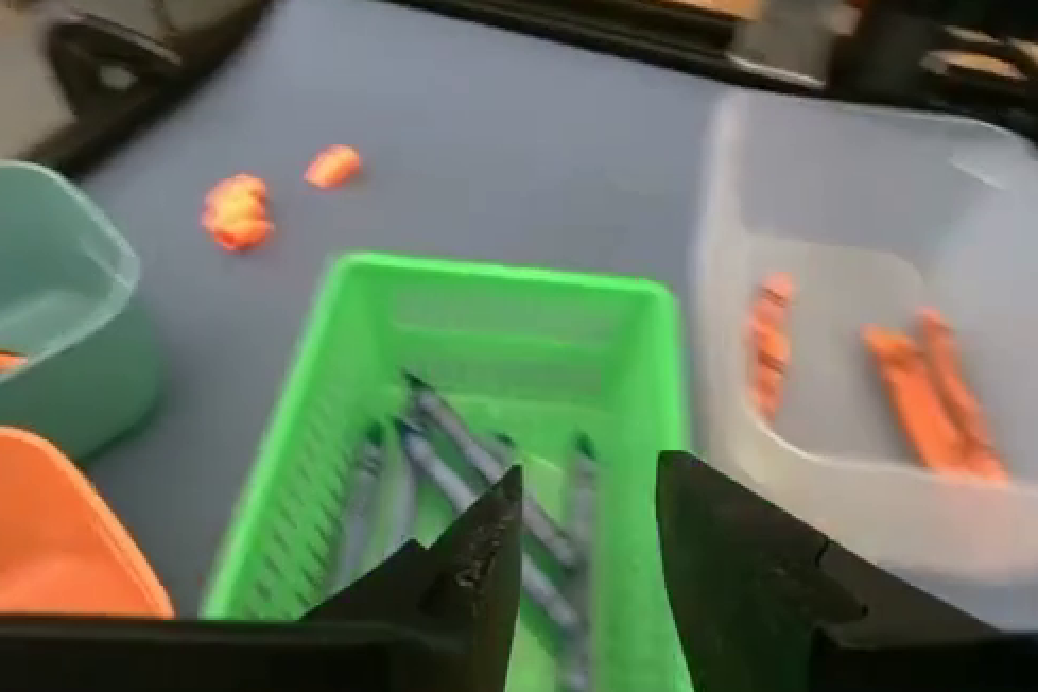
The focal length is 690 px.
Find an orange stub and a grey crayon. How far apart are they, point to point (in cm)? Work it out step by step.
Orange stub: at (236, 221), depth ≈ 30.9 cm
Grey crayon: at (421, 455), depth ≈ 23.1 cm
Offset in the image plane ≈ 13.3 cm
Depth offset = 30.9 - 23.1 = 7.8 cm
Straight-line distance = √(offset in the image plane² + depth offset²) = √(13.3² + 7.8²) = 15.4 cm
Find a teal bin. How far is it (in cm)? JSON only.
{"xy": [24, 283], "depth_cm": 26.7}
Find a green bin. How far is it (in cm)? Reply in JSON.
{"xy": [548, 347], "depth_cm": 24.7}
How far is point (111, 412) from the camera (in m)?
0.230
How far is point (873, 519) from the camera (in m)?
0.200
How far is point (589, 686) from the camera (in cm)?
19.7
